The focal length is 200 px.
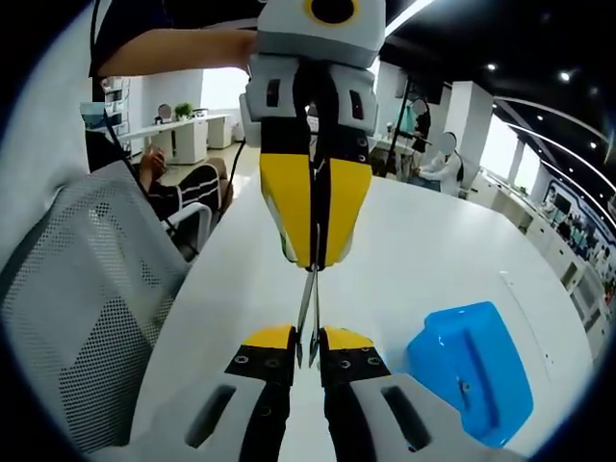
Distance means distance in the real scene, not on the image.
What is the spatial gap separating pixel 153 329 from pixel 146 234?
10.8 cm

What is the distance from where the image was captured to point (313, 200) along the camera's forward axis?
0.082 m

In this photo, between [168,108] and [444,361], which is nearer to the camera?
[444,361]

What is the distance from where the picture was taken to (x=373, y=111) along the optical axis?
97 millimetres

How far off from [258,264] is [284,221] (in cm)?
18.6

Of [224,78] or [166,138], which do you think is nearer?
[166,138]

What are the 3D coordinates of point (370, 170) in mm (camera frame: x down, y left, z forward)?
(-30, -28, 88)

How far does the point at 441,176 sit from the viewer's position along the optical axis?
175.1 cm

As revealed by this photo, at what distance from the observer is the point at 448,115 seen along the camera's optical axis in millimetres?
3050

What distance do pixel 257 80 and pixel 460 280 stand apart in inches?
14.79

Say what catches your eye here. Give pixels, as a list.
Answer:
- tweezers (305, 298)

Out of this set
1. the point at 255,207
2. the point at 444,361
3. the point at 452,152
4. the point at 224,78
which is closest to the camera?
the point at 444,361

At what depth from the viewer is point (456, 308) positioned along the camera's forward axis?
0.515ft

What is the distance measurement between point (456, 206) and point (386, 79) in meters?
4.090

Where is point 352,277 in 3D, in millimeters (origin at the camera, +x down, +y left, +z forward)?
(54, -56, 255)

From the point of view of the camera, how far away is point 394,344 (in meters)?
0.179

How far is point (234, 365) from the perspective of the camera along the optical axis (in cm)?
6.3

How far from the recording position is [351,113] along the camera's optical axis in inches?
3.70
